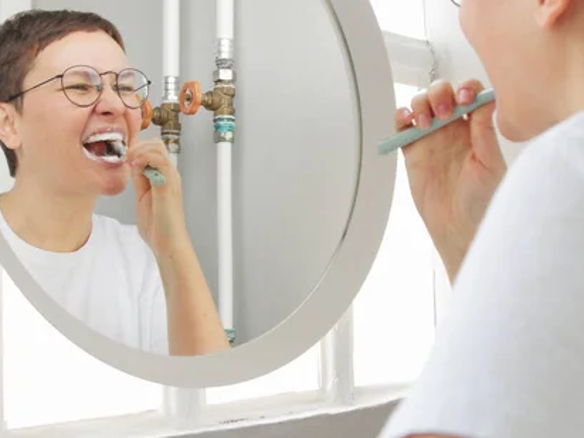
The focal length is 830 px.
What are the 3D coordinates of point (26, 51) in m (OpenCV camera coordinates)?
(-0.23, -0.14, 0.72)

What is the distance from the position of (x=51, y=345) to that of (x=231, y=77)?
1.08 ft

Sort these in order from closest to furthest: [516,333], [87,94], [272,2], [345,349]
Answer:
[516,333] → [87,94] → [272,2] → [345,349]

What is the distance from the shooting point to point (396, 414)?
0.30 metres

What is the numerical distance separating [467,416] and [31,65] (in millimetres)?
564

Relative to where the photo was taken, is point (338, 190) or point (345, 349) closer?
point (338, 190)

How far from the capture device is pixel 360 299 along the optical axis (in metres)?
1.31

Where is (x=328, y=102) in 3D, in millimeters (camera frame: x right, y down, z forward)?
(40, -128, 917)

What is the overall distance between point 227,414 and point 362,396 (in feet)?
0.96

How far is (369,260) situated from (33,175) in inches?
15.1

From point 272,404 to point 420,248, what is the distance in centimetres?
44

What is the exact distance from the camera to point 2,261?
744 millimetres

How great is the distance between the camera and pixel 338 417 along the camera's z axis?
1.12 m

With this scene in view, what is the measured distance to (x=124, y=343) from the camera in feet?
2.55

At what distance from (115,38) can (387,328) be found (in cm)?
76

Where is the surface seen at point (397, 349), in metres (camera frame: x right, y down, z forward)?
(0.17, 0.21, 1.37)

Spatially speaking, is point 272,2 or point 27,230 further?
point 272,2

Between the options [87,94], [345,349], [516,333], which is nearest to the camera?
[516,333]

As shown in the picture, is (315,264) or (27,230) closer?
(27,230)

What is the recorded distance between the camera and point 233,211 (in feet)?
2.73

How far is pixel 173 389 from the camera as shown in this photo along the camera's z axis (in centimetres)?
97

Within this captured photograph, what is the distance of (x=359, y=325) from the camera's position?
1.31 metres

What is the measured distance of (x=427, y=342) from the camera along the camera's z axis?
1.41m
